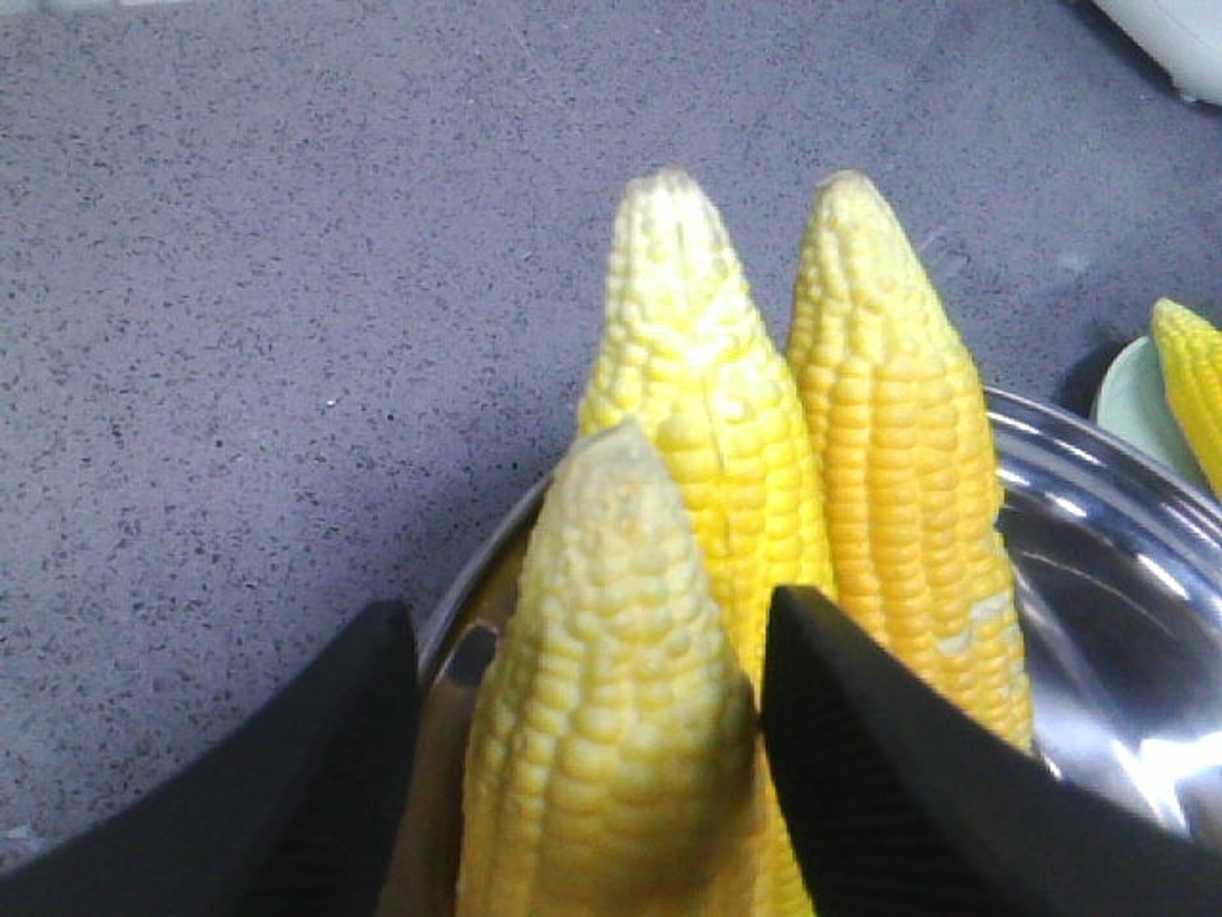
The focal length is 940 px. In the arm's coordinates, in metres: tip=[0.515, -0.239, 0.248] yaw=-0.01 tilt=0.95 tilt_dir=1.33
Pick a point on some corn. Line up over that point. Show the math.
Corn: at (608, 782)
Spot straight below the gripper: (590, 657)
Offset right in the image ~ 0.004 m
Offset up in the image ~ -0.013 m
Image right, in the arm's axes = (cos(yaw), sin(yaw)) = (cos(-0.01), sin(-0.01)) = (1.000, -0.010)
Image up, in the arm's axes = (-sin(yaw), cos(yaw)) = (0.010, 1.000)
Move = offset right * image right + offset up * image up = 0.004 * (1.000, -0.010) + (-0.013) * (0.010, 1.000) = (0.004, -0.013) m
Goal = tip + move = (0.515, -0.239) + (0.004, -0.013) = (0.519, -0.252) m
Distance to move = sqrt(0.004**2 + (-0.013)**2) = 0.014 m
Lined up to begin with (within 0.02 m)? 0.014 < 0.02, so yes
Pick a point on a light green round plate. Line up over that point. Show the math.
Light green round plate: at (1131, 405)
Spot straight below the gripper: (590, 657)
Offset right in the image ~ 0.322 m
Offset up in the image ~ 0.197 m
Image right, in the arm's axes = (cos(yaw), sin(yaw)) = (cos(-0.01), sin(-0.01)) = (1.000, -0.010)
Image up, in the arm's axes = (-sin(yaw), cos(yaw)) = (0.010, 1.000)
Move = offset right * image right + offset up * image up = 0.322 * (1.000, -0.010) + 0.197 * (0.010, 1.000) = (0.324, 0.194) m
Goal = tip + move = (0.515, -0.239) + (0.324, 0.194) = (0.839, -0.045) m
Distance to move = sqrt(0.324**2 + 0.194**2) = 0.378 m
Lined up to begin with (within 0.02 m)? 0.378 >= 0.02, so no
